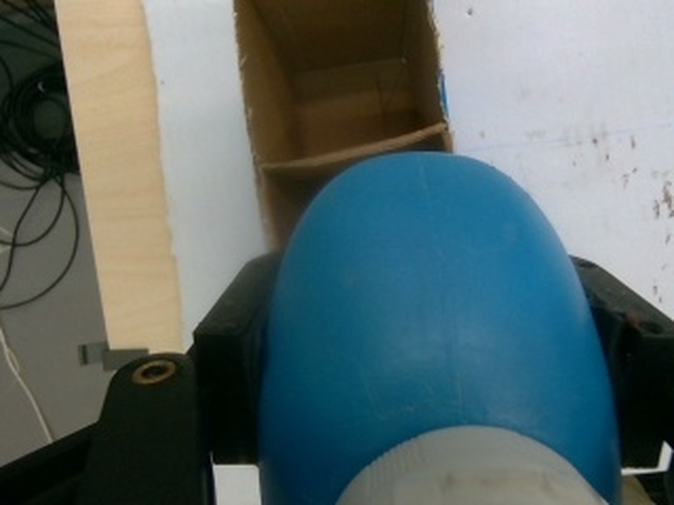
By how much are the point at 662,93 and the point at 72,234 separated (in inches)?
47.21

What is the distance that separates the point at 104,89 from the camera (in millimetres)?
433

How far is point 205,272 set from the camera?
1.376 ft

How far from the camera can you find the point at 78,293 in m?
1.156

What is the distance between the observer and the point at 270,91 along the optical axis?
287 mm

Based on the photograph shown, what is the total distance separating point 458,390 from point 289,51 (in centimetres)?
32.8

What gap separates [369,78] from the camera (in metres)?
0.380

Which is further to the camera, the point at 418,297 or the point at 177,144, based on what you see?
the point at 177,144

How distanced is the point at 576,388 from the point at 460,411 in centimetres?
2.0

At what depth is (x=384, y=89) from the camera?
0.379 m

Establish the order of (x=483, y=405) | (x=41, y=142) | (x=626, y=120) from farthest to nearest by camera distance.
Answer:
1. (x=41, y=142)
2. (x=626, y=120)
3. (x=483, y=405)

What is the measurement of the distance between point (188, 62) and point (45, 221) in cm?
94.1

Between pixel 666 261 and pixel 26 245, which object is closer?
pixel 666 261

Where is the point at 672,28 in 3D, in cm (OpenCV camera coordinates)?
(27.7, -18.5, 35.3)

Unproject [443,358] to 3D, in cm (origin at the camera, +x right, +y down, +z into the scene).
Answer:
(1.5, 1.5, 6.4)

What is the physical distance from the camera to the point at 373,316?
0.069m

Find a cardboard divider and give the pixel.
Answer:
(354, 154)

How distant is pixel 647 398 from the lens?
71mm
